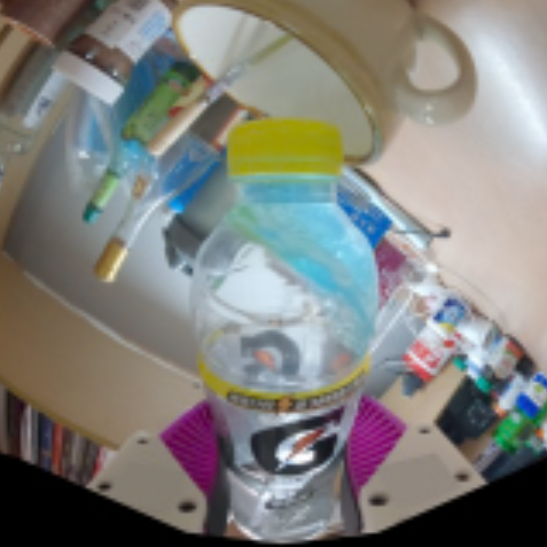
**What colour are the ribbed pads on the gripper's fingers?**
Purple or magenta

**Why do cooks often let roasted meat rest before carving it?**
Resting helps the meat hold on to more of its juices when it is cut.

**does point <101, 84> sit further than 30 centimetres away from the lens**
no

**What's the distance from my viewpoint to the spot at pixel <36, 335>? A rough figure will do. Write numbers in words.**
thirty-seven centimetres

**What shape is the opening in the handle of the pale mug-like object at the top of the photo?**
Roughly oval

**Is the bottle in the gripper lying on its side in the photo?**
No, it appears upright.

